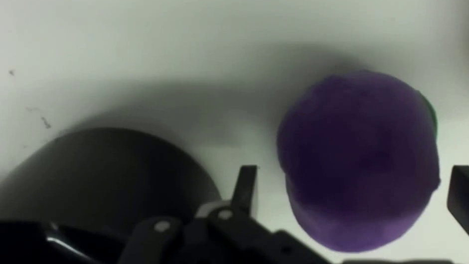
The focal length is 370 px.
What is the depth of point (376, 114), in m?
0.135
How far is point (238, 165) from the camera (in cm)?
20.1
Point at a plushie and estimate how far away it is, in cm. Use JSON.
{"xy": [359, 163], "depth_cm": 13.3}
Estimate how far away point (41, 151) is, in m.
0.172
